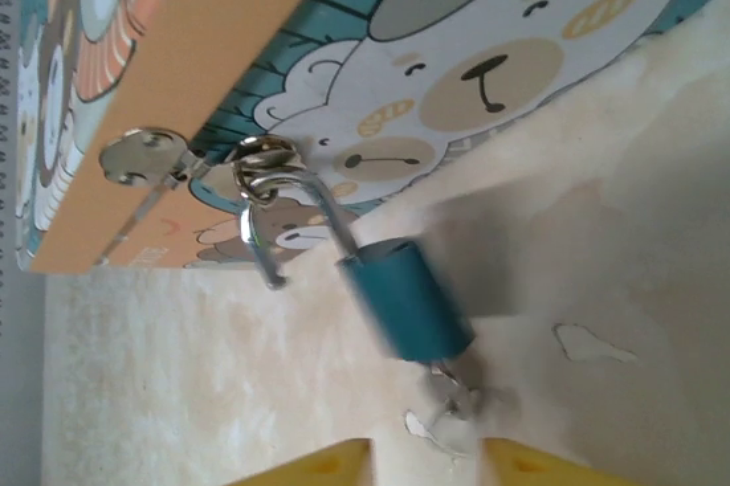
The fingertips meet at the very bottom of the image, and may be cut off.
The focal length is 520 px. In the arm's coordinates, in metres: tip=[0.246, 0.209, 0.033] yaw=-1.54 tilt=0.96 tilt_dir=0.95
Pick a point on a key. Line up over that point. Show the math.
Key: at (448, 407)
Spot straight below the gripper: (511, 441)
Error right in the picture ≈ -0.017 m
Error up in the picture ≈ 0.006 m
Picture right, in the arm's axes = (cos(yaw), sin(yaw)) = (cos(-1.54), sin(-1.54)) = (0.031, -1.000)
Picture up, in the arm's axes = (-sin(yaw), cos(yaw)) = (1.000, 0.031)
Move = error right × picture right + error up × picture up = -0.017 × (0.031, -1.000) + 0.006 × (1.000, 0.031) = (0.005, 0.017) m
Target = tip + move = (0.246, 0.209) + (0.005, 0.017) = (0.251, 0.226) m
Distance to move = √(0.005² + 0.017²) = 0.018 m
Lined up to begin with (within 0.02 m)? 0.018 < 0.02, so yes
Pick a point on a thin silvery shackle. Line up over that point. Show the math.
Thin silvery shackle: at (294, 216)
Spot straight below the gripper: (511, 441)
Error right in the picture ≈ -0.053 m
Error up in the picture ≈ 0.053 m
Picture right, in the arm's axes = (cos(yaw), sin(yaw)) = (cos(-1.54), sin(-1.54)) = (0.031, -1.000)
Picture up, in the arm's axes = (-sin(yaw), cos(yaw)) = (1.000, 0.031)
Move = error right × picture right + error up × picture up = -0.053 × (0.031, -1.000) + 0.053 × (1.000, 0.031) = (0.051, 0.055) m
Target = tip + move = (0.246, 0.209) + (0.051, 0.055) = (0.297, 0.264) m
Distance to move = √(0.051² + 0.055²) = 0.075 m
Lined up to begin with (within 0.02 m)? 0.075 ≥ 0.02, so no
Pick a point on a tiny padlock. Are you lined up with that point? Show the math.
Tiny padlock: at (404, 299)
Spot straight below the gripper: (511, 441)
Error right in the picture ≈ -0.006 m
Error up in the picture ≈ 0.030 m
Picture right, in the arm's axes = (cos(yaw), sin(yaw)) = (cos(-1.54), sin(-1.54)) = (0.031, -1.000)
Picture up, in the arm's axes = (-sin(yaw), cos(yaw)) = (1.000, 0.031)
Move = error right × picture right + error up × picture up = -0.006 × (0.031, -1.000) + 0.030 × (1.000, 0.031) = (0.030, 0.007) m
Target = tip + move = (0.246, 0.209) + (0.030, 0.007) = (0.276, 0.216) m
Distance to move = √(0.030² + 0.007²) = 0.031 m
Lined up (within 0.02 m)? 0.031 ≥ 0.02, so no
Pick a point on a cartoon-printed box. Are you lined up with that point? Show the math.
Cartoon-printed box: at (437, 37)
Spot straight below the gripper: (511, 441)
Error right in the picture ≈ 0.014 m (measured parallel to the ground, though from here the point appears left of the landing spot)
Error up in the picture ≈ 0.070 m
Picture right, in the arm's axes = (cos(yaw), sin(yaw)) = (cos(-1.54), sin(-1.54)) = (0.031, -1.000)
Picture up, in the arm's axes = (-sin(yaw), cos(yaw)) = (1.000, 0.031)
Move = error right × picture right + error up × picture up = 0.014 × (0.031, -1.000) + 0.070 × (1.000, 0.031) = (0.070, -0.012) m
Target = tip + move = (0.246, 0.209) + (0.070, -0.012) = (0.316, 0.197) m
Distance to move = √(0.070² + (-0.012)²) = 0.071 m
Lined up (within 0.02 m)? 0.071 ≥ 0.02, so no
